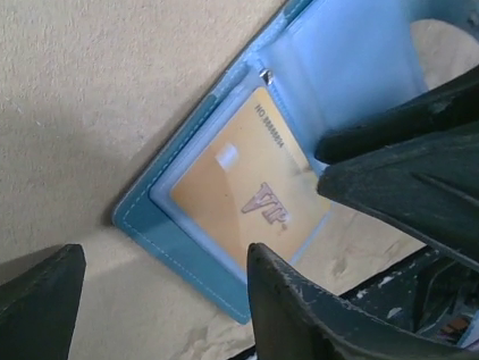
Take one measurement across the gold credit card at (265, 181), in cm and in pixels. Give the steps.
Actual span ≈ 5.6 cm
Edge pixels: (212, 239), (299, 147)
Span in the image = √((299 − 212)² + (239 − 147)²) = 127 px
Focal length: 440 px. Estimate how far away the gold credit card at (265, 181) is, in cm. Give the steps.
Depth = focal length × actual span / span in the image = 440 × 5.6 / 127 = 19.4 cm
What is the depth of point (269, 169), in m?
0.189
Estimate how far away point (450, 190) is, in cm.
16.6
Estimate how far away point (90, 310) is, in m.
0.166
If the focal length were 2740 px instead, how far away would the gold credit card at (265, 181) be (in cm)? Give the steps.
Depth = focal length × actual span / span in the image = 2740 × 5.6 / 127 = 120.8 cm
